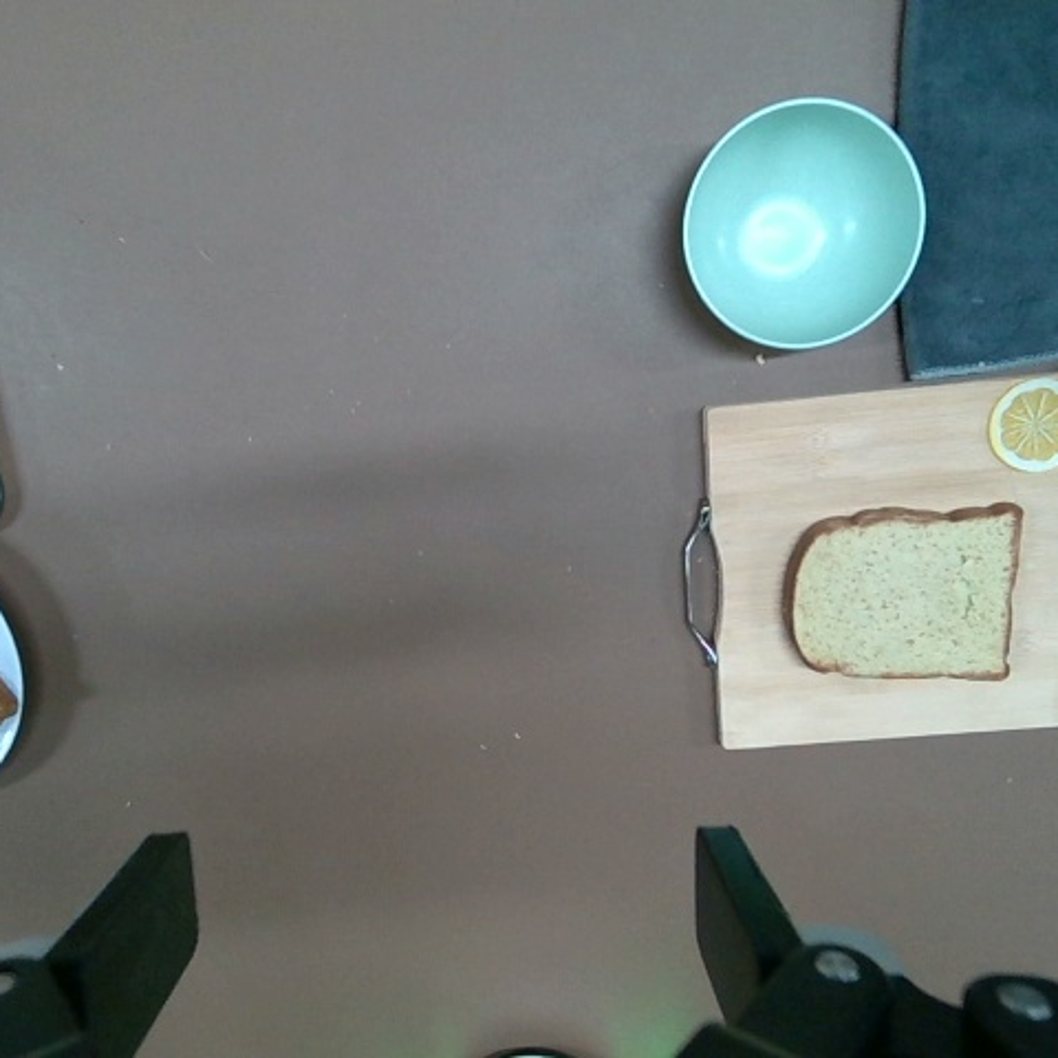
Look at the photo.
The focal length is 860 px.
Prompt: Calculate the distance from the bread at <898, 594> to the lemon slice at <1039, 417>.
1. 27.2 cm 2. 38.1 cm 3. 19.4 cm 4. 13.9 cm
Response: 4. 13.9 cm

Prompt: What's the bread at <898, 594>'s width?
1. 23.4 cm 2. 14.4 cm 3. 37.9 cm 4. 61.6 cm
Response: 2. 14.4 cm

